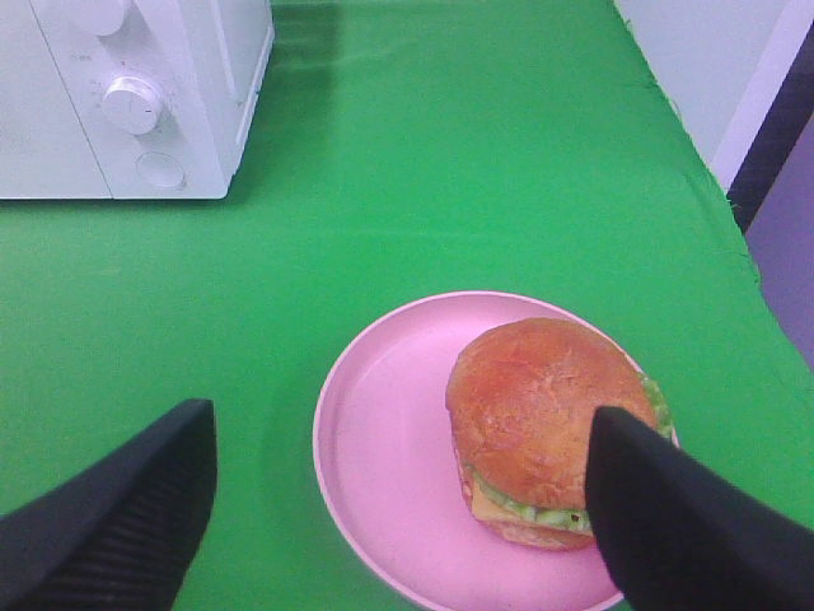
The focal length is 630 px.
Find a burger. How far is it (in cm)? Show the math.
Pixel: (547, 413)
Endpoints: (475, 517), (607, 339)
Span in pixels = √((607 - 475)² + (517 - 339)²) = 222 px
True span ≈ 11.3 cm
Depth = focal length · true span / span in pixels = 630 · 11.3 / 222 = 32.1 cm
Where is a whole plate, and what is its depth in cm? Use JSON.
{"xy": [383, 446], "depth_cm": 37.9}
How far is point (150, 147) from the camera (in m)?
0.487
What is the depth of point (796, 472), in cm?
37.5
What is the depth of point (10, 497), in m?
0.367
